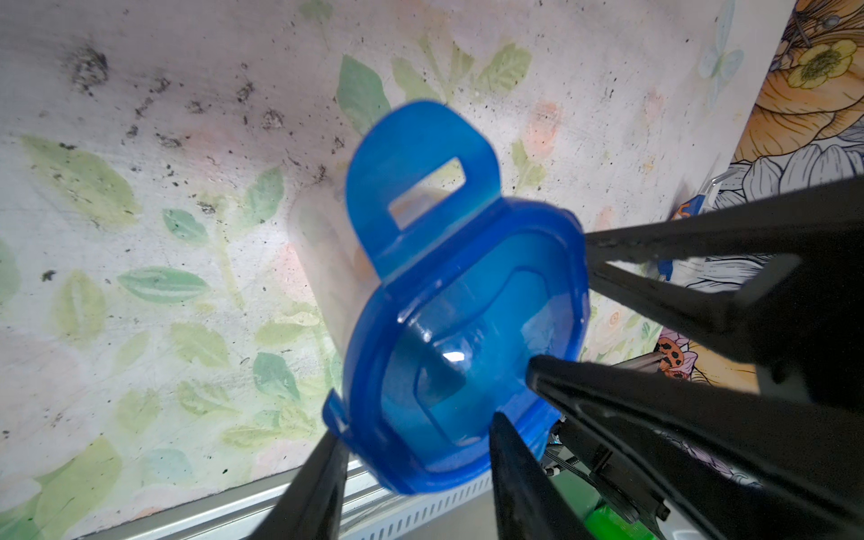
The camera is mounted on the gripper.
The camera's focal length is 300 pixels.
Operator: Checking: how far is the blue lid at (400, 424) from my camera right now? I need it in cm. Roughly is fine. Number only.
Robot: 9
